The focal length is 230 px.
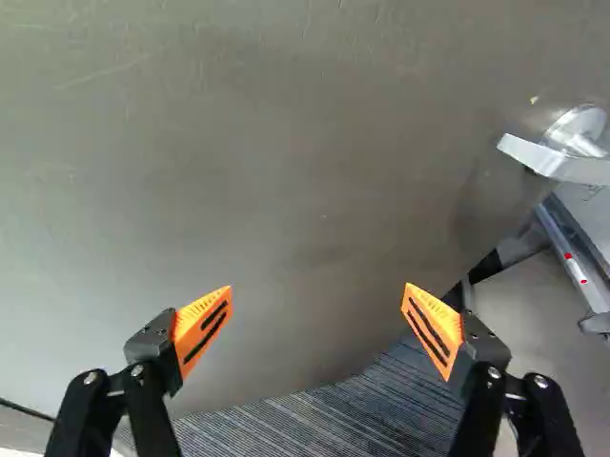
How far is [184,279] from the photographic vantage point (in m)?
0.29

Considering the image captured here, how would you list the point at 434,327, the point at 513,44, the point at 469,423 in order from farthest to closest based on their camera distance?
1. the point at 513,44
2. the point at 434,327
3. the point at 469,423

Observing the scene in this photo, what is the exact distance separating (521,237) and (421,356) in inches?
36.55

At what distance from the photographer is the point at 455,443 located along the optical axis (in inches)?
3.08

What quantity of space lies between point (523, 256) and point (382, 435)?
1156 millimetres

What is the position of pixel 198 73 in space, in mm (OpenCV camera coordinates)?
(-77, -111, 150)

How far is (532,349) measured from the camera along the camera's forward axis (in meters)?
0.84

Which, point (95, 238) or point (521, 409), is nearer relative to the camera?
point (521, 409)

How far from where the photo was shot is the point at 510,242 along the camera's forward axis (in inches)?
53.98

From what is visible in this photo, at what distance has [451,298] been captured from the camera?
126.3 cm

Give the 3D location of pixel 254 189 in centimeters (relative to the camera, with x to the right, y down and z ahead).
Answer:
(-5.8, -4.8, 22.5)

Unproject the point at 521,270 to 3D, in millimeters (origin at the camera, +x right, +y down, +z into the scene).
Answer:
(1014, 159, 1077)

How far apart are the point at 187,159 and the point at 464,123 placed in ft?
0.87

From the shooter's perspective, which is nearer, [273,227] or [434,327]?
[434,327]

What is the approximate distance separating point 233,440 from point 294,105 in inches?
39.09

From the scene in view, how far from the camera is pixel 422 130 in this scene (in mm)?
222

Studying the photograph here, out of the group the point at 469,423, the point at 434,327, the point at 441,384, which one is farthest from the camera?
the point at 441,384

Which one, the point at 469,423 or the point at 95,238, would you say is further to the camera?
the point at 95,238

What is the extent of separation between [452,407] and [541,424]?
3.762 feet

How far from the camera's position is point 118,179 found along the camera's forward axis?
18.6 centimetres

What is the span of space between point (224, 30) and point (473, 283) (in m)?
1.65

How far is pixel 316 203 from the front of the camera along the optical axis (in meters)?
0.26

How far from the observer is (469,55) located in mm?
181
